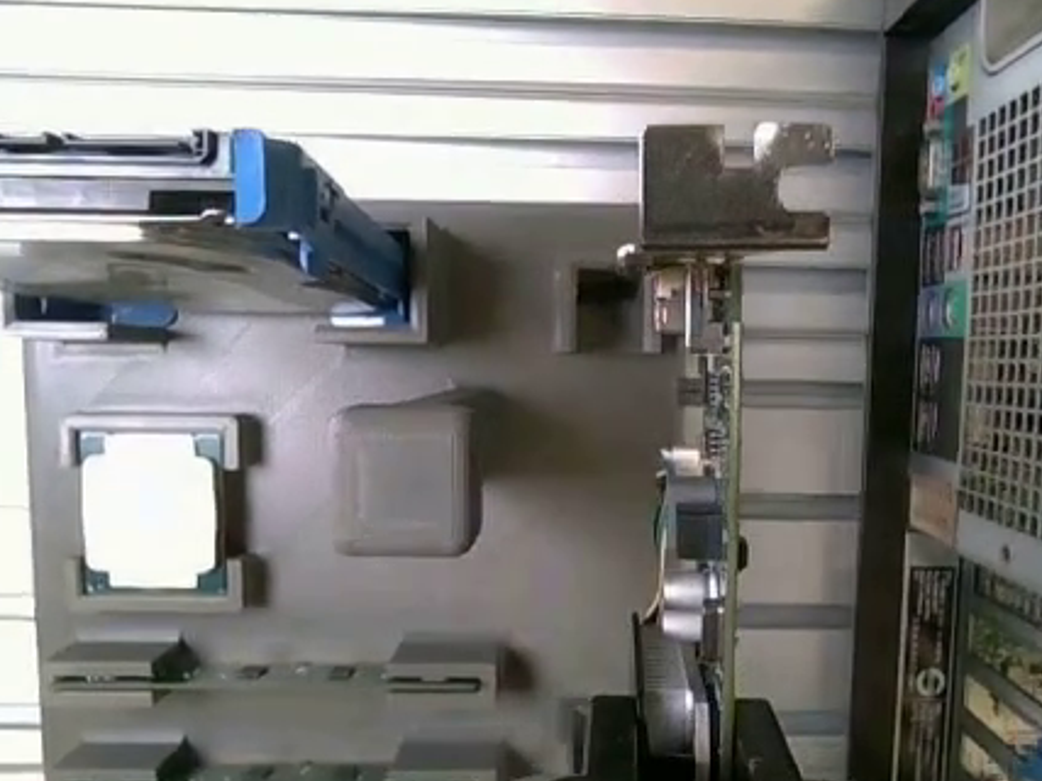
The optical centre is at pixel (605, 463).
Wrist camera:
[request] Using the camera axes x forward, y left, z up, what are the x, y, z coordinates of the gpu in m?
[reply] (0.150, -0.014, -0.009)
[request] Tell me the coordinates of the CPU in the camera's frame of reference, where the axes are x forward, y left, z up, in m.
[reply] (0.309, 0.147, -0.016)
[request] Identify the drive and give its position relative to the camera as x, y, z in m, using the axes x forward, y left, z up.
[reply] (0.170, 0.091, 0.043)
